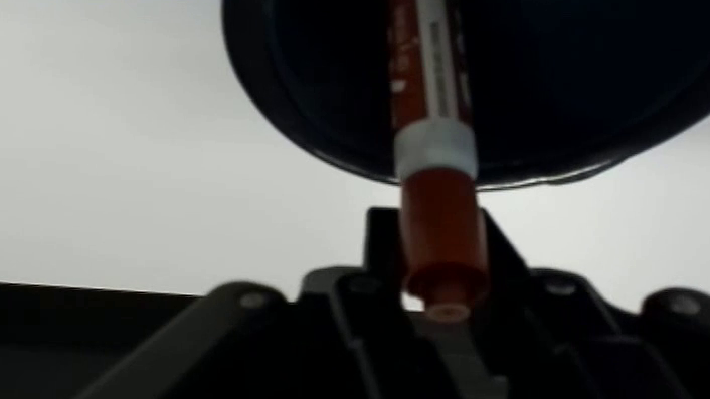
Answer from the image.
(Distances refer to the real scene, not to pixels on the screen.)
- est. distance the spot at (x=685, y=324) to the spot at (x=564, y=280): 21 mm
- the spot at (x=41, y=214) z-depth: 360 mm
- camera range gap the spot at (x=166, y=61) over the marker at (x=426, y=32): 115 mm
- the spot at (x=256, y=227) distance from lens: 368 mm
